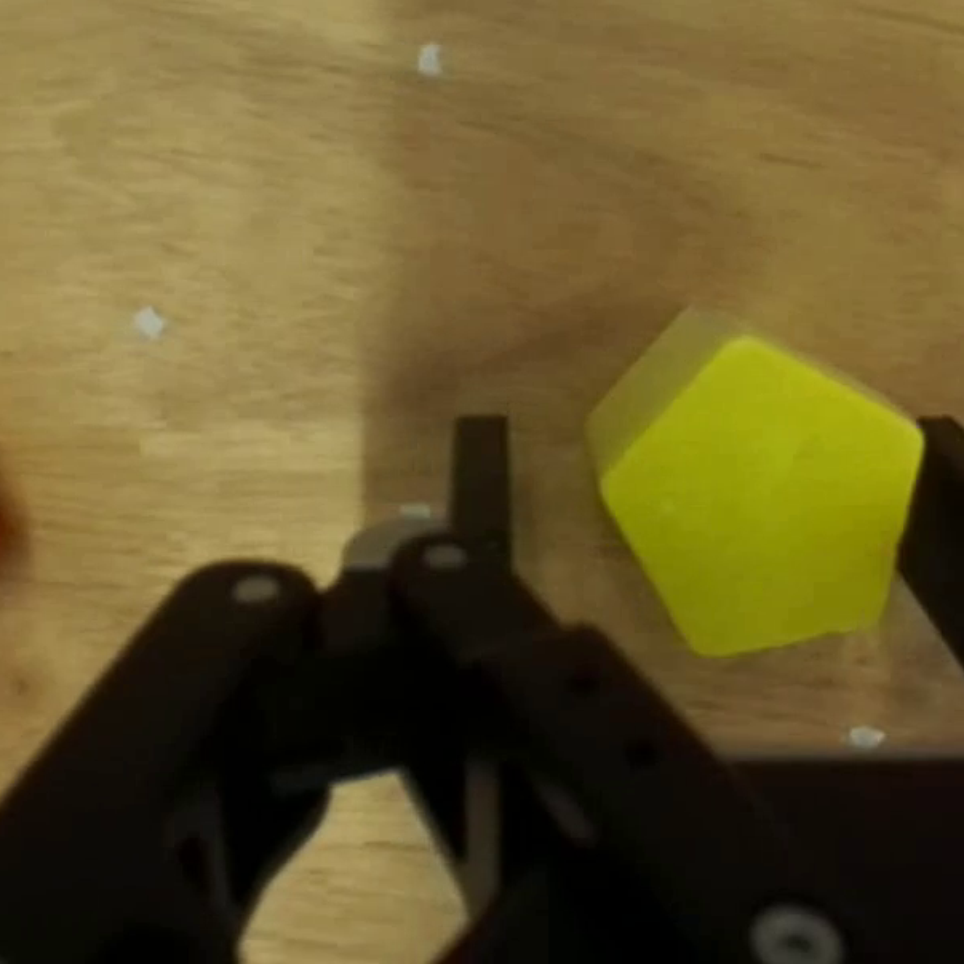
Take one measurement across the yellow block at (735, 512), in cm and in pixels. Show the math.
Physical span ~ 4.0 cm
Opposite edges: (677, 632), (810, 362)
Span in pixels = sqrt((810 - 677)**2 + (632 - 362)**2) = 301 px
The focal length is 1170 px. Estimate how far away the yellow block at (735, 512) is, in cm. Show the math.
Distance = focal length * physical span / span in pixels = 1170 * 4.0 / 301 = 15.5 cm
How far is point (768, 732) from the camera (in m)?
0.195
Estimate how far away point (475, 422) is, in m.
0.158
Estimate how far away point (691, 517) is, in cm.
15.0
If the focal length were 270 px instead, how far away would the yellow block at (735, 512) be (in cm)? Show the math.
Distance = focal length * physical span / span in pixels = 270 * 4.0 / 301 = 3.6 cm
